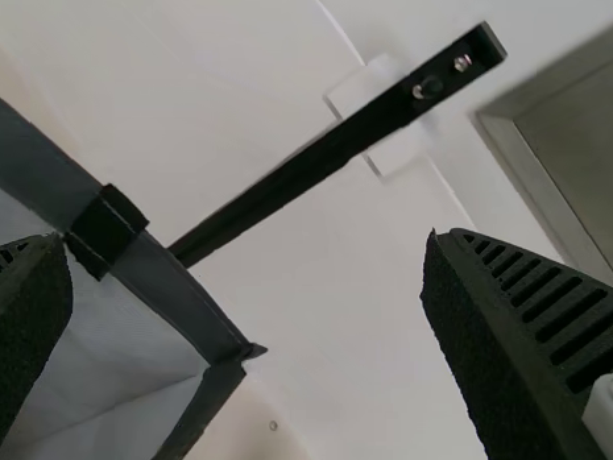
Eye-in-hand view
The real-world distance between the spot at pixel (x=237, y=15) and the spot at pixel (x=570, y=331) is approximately 511 mm.
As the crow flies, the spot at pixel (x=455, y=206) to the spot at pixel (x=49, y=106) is 547 mm.
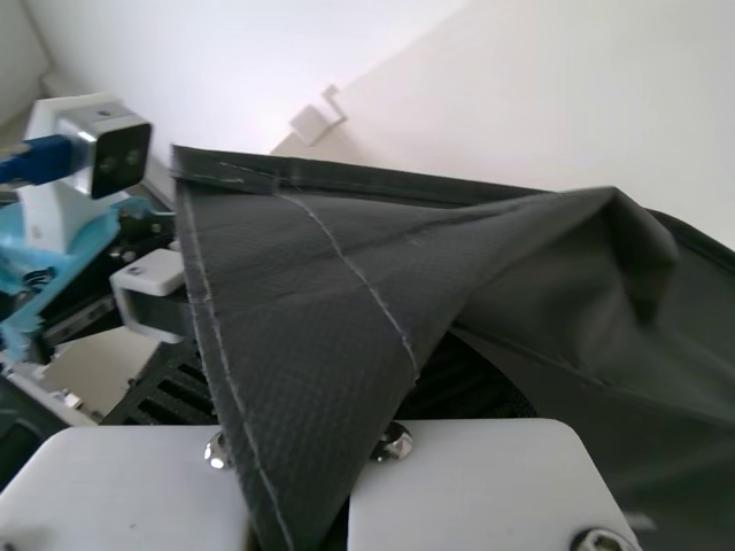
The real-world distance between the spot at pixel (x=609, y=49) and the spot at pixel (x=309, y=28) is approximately 447 mm.
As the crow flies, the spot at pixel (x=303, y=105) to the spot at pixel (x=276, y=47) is 104 mm.
